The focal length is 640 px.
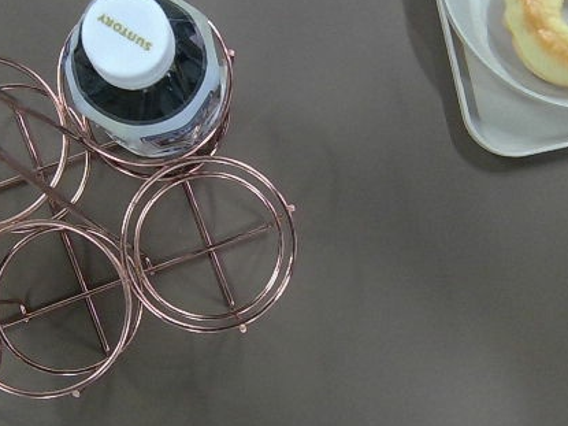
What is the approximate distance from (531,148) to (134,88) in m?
0.31

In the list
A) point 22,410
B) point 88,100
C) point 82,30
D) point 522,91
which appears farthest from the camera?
point 522,91

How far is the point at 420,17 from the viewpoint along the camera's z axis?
451mm

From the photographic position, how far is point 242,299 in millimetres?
425

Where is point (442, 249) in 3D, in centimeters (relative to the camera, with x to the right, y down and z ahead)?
(10.7, 2.5, 44.2)

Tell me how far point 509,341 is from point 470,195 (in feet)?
0.34

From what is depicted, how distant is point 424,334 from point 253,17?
0.24m

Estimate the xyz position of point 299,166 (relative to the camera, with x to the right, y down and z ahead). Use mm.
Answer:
(10, -31, 434)

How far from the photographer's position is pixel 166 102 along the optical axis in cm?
24.4

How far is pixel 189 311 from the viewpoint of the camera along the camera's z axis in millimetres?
420

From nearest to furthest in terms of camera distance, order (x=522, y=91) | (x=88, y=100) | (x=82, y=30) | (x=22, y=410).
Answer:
(x=82, y=30), (x=88, y=100), (x=22, y=410), (x=522, y=91)

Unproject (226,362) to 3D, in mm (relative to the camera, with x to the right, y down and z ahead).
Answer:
(-38, 99, 419)

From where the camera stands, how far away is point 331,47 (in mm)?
442

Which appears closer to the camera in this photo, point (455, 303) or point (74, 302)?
point (74, 302)

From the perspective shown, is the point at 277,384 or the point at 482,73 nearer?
the point at 277,384

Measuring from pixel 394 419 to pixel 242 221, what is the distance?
167mm

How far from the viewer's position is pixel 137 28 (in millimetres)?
212

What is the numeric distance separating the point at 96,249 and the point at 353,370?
19.0 cm

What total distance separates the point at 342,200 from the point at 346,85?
78 mm

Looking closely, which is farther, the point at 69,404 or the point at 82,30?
the point at 69,404

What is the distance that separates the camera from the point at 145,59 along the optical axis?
0.21m

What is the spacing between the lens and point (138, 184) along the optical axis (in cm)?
42.3

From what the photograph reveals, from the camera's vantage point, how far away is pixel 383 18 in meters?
0.45
